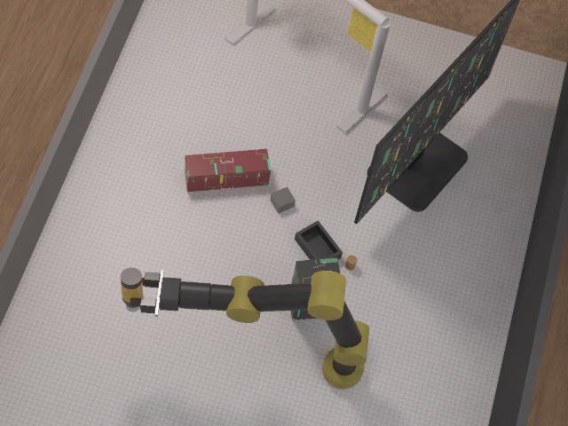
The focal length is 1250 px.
Query: If you measured straight from the monitor near (418, 136) to the block near (282, 200) with a ruler, what would you get? Measure in feet. Roughly is fine.
Result: 1 ft.
Query: Please report the distance between the lens and the spot at pixel (217, 169). Measure in feet. Roughly is fine.
Result: 10 ft.
Query: How far back from the lens is the box near (227, 169)? Measure in feet. Roughly is fine.
Result: 10 ft.
Query: What's the camera depth reading for the monitor near (418, 136)? Measure in feet. Roughly is fine.
Result: 9 ft.
